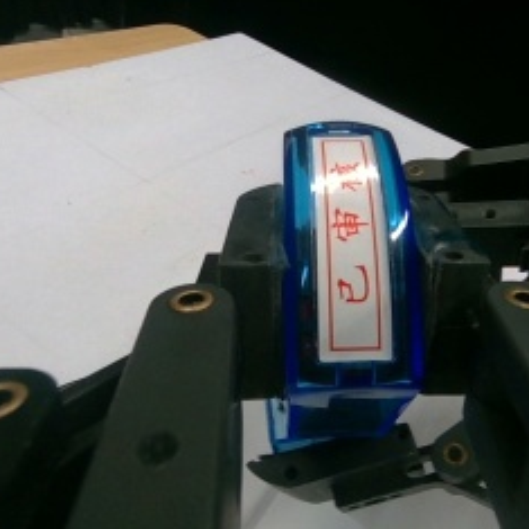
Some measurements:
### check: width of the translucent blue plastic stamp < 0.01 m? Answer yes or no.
No.

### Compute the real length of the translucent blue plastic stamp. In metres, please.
I'd guess 0.067 m.

